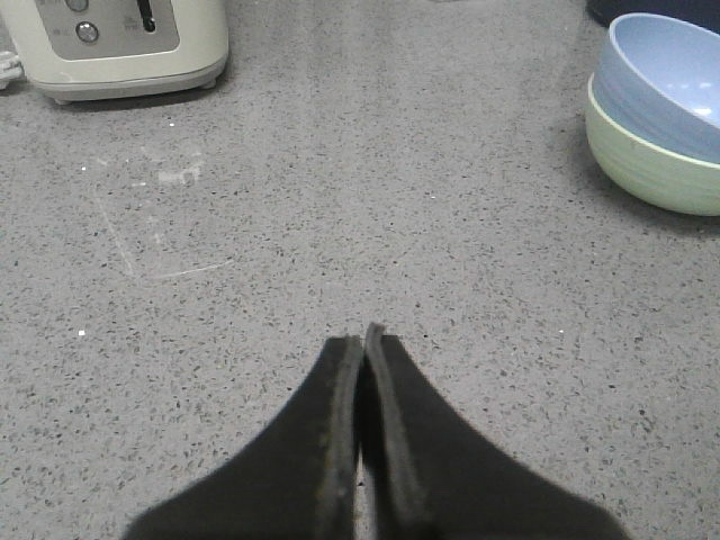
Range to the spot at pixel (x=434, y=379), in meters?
0.257m
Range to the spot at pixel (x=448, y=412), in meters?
0.086m
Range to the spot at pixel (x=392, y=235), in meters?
0.326m
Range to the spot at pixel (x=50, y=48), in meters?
0.378m
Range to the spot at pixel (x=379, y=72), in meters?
0.472m
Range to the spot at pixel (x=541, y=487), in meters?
0.066m
